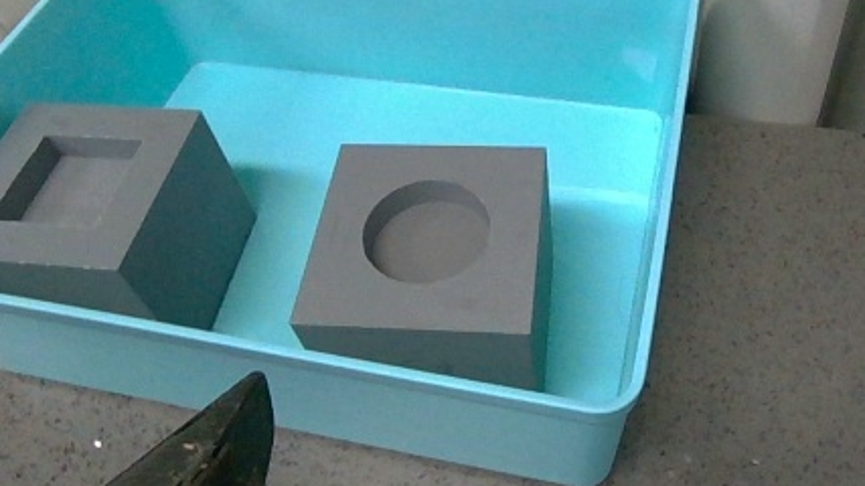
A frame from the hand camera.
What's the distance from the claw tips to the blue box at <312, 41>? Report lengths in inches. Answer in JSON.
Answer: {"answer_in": 16.4}
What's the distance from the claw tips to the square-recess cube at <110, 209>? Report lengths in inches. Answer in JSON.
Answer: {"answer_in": 11.5}
